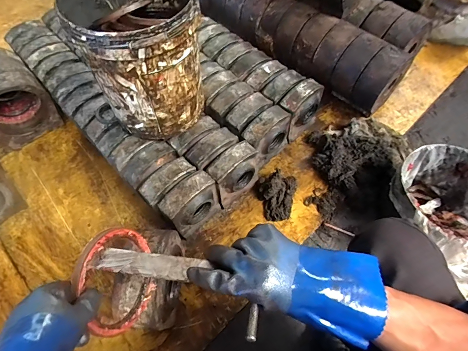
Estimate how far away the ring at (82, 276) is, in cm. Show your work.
Opposite edges: (113, 228), (113, 336)
Real size ≈ 16.7 cm
Size in pixels = 336 - 228 = 108 px
Focal length ≈ 290 px
Depth = focal length * real size / size in pixels = 290 * 16.7 / 108 = 44.8 cm
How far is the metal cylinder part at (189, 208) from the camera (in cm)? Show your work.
Opposite edges: (169, 219), (214, 180)
Real size ≈ 17.7 cm
Size in pixels = sqrt((214 - 169)^2 + (219 - 180)^2) = 60 px
Depth = focal length * real size / size in pixels = 290 * 17.7 / 60 = 85.5 cm
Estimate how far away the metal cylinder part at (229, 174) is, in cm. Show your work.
Opposite edges: (244, 140), (224, 208)
Real size ≈ 22.3 cm
Size in pixels = sqrt((244 - 224)^2 + (208 - 140)^2) = 71 px
Depth = focal length * real size / size in pixels = 290 * 22.3 / 71 = 91.1 cm
